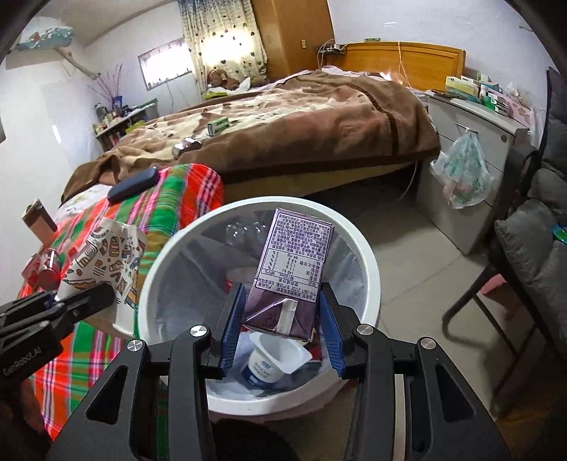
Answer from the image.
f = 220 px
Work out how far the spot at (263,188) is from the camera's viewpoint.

roughly 67.9 cm

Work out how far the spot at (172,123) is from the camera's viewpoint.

roughly 119.9 cm

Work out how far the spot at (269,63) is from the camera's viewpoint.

roughly 192.2 cm

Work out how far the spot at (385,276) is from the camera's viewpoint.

roughly 70.3 cm

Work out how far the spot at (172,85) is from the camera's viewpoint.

roughly 195.0 cm

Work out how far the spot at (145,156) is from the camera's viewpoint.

roughly 76.3 cm

